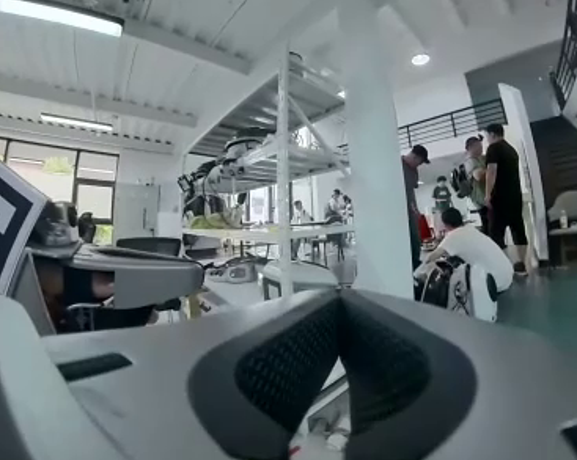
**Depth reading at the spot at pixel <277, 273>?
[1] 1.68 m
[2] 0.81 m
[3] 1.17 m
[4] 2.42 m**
[3] 1.17 m

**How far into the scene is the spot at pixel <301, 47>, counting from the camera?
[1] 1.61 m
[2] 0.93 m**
[1] 1.61 m

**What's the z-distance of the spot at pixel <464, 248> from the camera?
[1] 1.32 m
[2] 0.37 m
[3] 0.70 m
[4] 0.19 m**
[1] 1.32 m

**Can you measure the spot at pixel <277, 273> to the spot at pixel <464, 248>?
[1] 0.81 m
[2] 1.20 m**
[2] 1.20 m

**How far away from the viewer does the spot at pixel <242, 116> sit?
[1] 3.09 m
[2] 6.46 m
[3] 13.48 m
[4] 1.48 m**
[4] 1.48 m

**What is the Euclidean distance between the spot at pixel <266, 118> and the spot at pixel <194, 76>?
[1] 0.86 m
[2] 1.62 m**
[2] 1.62 m

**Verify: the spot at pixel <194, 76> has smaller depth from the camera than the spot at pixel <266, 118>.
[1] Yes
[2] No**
[2] No

